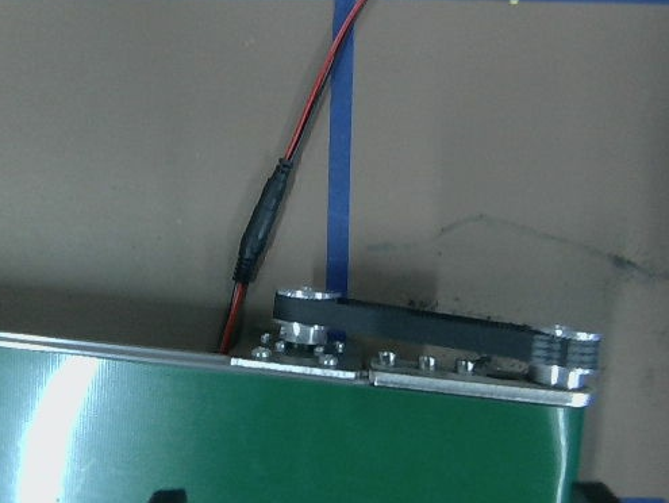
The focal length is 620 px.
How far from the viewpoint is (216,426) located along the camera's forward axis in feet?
0.730

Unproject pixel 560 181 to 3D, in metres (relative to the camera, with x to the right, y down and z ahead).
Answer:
(0.104, -0.032, 0.288)

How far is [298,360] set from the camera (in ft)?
0.752

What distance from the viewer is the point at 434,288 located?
0.947ft

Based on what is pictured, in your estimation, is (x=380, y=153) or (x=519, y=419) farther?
(x=380, y=153)

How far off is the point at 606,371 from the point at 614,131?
11.1cm

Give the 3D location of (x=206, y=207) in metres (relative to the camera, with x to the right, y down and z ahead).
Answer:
(-0.059, -0.020, 0.288)

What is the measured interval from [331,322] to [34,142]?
6.49 inches

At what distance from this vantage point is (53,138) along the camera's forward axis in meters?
0.288

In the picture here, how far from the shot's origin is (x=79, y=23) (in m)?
0.288

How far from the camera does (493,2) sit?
287mm

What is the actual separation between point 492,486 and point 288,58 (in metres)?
0.200

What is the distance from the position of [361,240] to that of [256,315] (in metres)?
0.060

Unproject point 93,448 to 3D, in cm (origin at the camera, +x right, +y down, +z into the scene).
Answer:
(-8.7, 7.1, 22.3)

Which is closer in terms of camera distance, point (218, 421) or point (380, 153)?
point (218, 421)

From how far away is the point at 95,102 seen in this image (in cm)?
28.8

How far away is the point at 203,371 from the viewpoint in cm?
22.2

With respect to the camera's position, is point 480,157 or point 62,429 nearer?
point 62,429

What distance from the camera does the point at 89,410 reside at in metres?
0.223

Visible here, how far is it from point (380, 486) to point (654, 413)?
14.9 cm

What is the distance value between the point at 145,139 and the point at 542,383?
0.200 m
